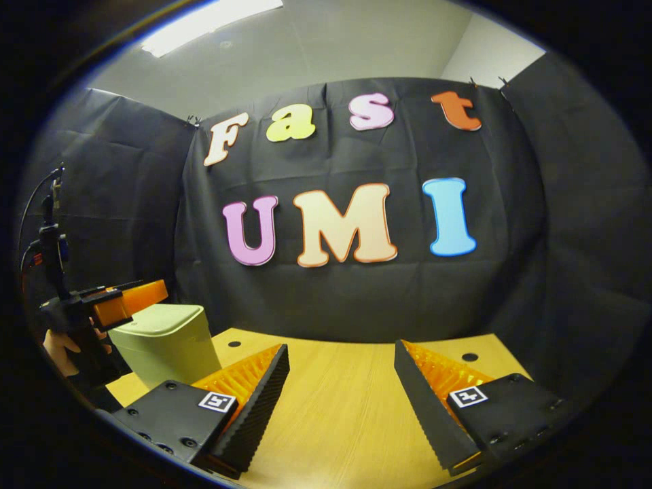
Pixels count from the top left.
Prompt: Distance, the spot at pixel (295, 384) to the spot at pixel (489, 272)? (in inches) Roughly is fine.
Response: 28

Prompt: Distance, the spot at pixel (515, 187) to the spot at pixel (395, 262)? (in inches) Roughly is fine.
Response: 22

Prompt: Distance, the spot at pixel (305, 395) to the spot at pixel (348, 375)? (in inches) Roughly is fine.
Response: 6

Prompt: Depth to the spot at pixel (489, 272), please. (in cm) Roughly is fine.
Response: 58

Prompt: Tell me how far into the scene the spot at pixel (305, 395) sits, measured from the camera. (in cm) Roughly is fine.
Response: 43

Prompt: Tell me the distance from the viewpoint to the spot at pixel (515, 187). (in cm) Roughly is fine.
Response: 56

